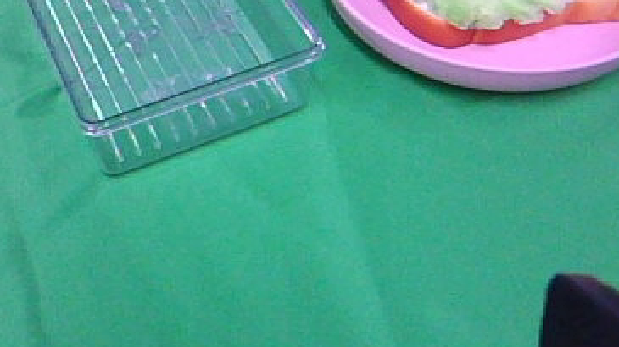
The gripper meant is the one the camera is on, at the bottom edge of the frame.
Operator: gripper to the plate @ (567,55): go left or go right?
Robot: right
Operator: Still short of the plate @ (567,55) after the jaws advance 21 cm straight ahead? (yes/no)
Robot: yes
